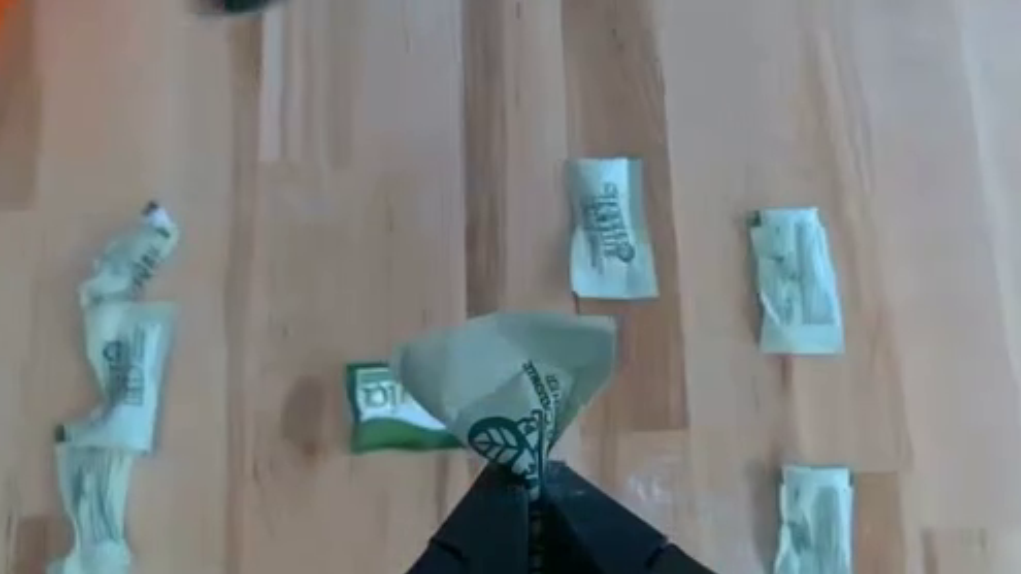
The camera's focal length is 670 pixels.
1. Exceeds 50mm in width: the pale green-and-white packet @ (788, 240)?
[1] No [2] Yes
1
2. What is the longest dimension of the pale green-and-white packet @ (788, 240)?
[1] 60mm [2] 122mm
1
3. How far apart, point to point, are the green packet @ (394, 426) and the pale green-and-white packet @ (788, 240)?
[1] 177mm [2] 82mm
1
